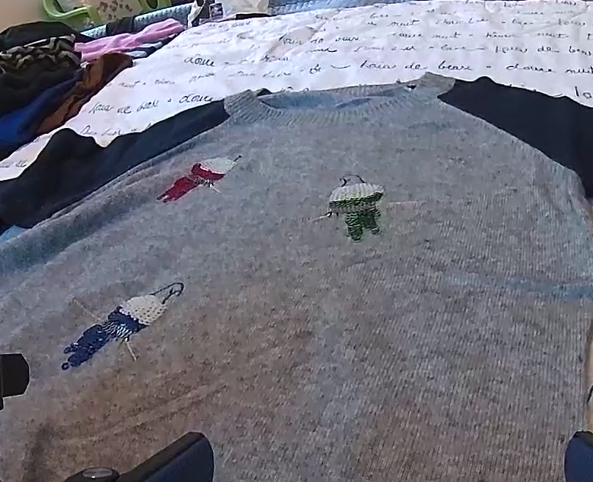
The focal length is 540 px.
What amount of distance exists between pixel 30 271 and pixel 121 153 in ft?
0.59

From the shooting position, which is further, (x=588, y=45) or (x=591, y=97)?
(x=588, y=45)

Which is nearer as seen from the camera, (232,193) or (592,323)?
(592,323)

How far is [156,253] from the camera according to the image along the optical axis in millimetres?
345

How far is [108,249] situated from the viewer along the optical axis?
37.2cm

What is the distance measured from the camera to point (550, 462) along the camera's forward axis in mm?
162

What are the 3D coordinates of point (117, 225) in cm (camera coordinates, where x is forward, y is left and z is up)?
(39.6, 13.4, 1.4)

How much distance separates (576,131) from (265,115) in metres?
0.27

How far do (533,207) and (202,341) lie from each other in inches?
7.74

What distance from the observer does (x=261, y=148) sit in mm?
449

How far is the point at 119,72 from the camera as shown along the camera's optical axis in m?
0.79

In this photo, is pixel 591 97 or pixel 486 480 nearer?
pixel 486 480

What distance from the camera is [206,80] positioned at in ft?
2.13

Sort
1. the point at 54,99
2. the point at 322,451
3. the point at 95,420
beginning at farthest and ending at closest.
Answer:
the point at 54,99 → the point at 95,420 → the point at 322,451

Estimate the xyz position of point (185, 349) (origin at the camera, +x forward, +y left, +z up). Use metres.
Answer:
(0.262, 0.055, -0.051)

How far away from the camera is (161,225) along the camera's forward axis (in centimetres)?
38.0

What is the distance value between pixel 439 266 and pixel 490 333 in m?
0.06

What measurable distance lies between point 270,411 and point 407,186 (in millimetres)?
181

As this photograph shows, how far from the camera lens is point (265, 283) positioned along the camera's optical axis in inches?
11.45

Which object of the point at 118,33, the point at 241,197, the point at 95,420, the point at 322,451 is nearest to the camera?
the point at 322,451

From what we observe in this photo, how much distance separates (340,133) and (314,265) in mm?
171

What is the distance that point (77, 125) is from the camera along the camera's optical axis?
639 mm

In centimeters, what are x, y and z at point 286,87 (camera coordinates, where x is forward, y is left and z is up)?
(55.9, 1.3, 16.0)
